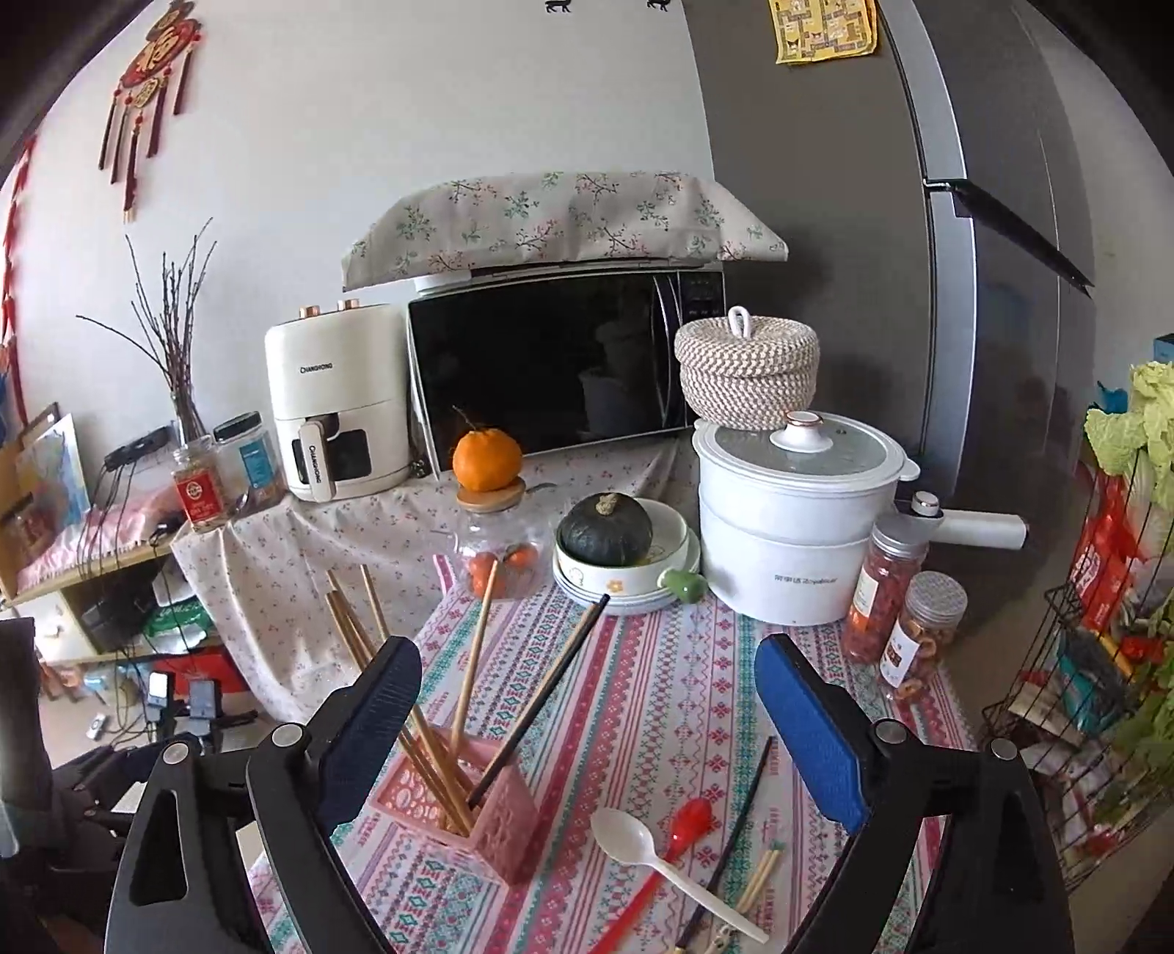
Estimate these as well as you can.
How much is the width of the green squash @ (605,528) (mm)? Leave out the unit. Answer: 103
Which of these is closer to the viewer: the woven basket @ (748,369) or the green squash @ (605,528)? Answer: woven basket
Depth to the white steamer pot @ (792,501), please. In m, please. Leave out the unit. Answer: 0.359
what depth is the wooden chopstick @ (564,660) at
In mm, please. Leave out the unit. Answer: 220
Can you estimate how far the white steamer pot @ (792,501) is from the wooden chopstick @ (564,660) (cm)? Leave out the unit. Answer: 24.7
